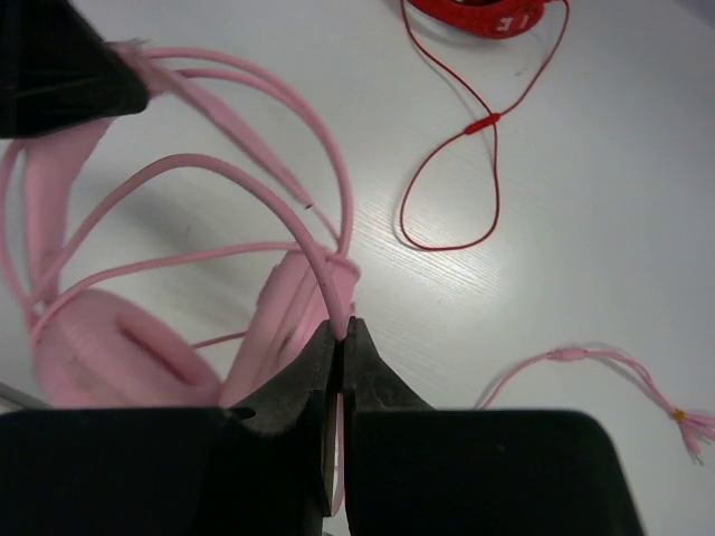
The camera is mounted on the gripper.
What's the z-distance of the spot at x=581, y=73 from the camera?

Estimated at 49.0 centimetres.

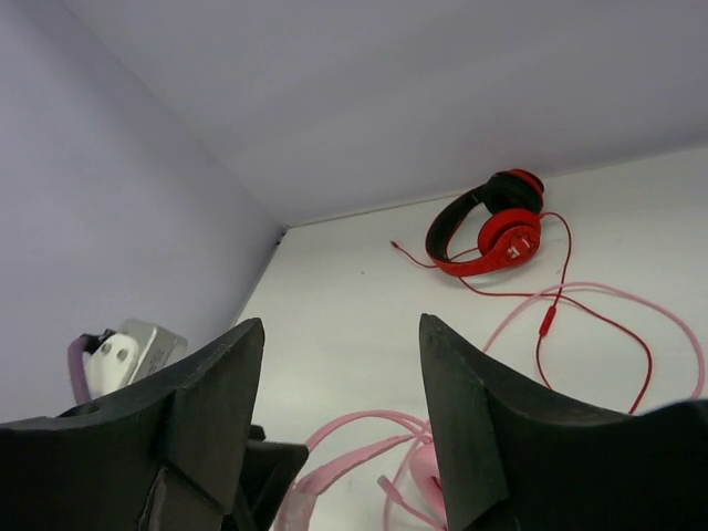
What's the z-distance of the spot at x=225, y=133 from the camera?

Estimated at 92.4 centimetres.

